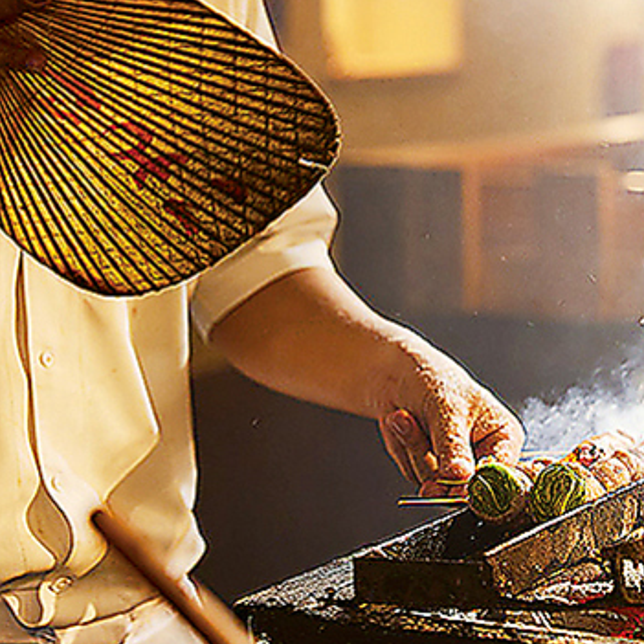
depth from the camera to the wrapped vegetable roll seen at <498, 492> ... 5.5ft
